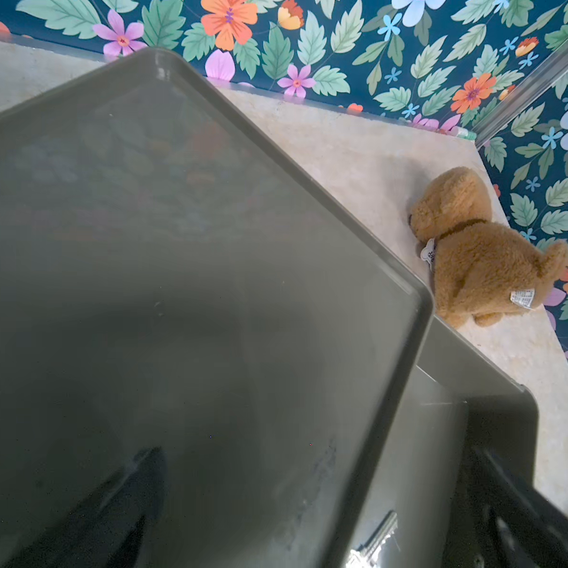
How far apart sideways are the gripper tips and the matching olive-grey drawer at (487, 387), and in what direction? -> Right: 121 millimeters.
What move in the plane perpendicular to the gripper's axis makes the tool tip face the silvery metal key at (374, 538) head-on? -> Right: 32 millimeters, then down: 126 millimeters.
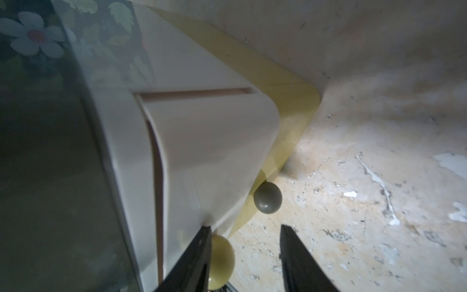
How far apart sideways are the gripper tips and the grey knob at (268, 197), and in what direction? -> Right: 25 millimeters.
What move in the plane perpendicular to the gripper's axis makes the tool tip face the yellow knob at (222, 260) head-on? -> Left: 12 millimeters, then down: 18 millimeters.
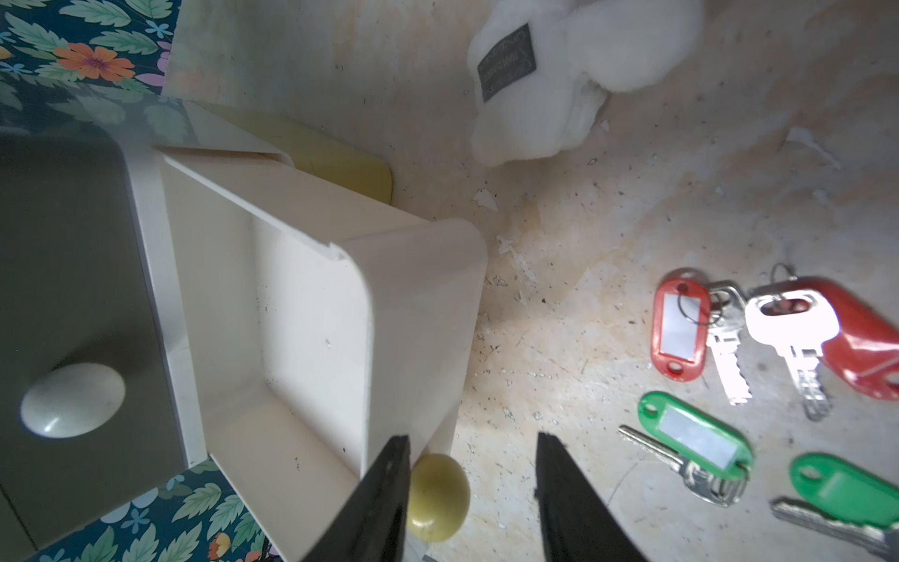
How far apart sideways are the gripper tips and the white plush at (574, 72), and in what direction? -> Right: 43 millimeters.
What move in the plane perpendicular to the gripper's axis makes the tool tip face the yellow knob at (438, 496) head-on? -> Left: 11 millimeters, then down: 41 millimeters.
